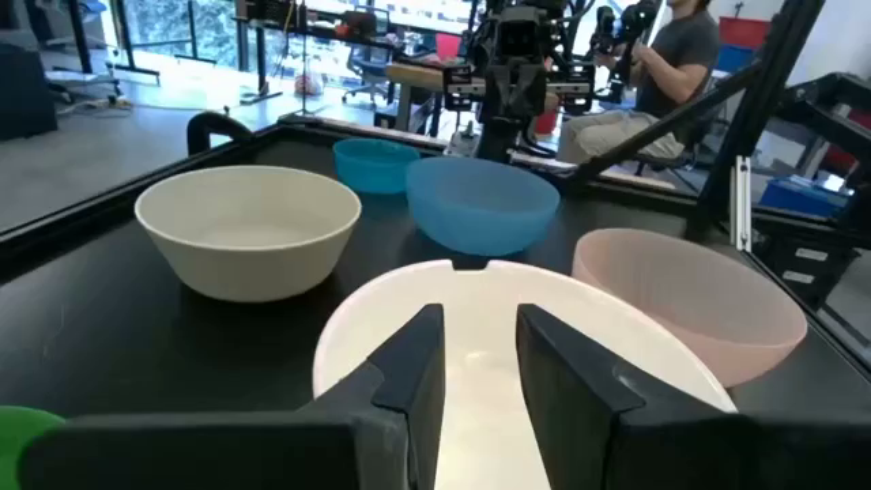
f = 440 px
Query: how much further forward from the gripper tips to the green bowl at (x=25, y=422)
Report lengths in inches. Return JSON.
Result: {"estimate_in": 2.3}
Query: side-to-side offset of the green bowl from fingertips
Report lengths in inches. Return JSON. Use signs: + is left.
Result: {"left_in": 7.6}
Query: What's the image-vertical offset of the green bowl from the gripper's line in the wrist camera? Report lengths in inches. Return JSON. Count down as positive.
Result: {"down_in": 3.2}
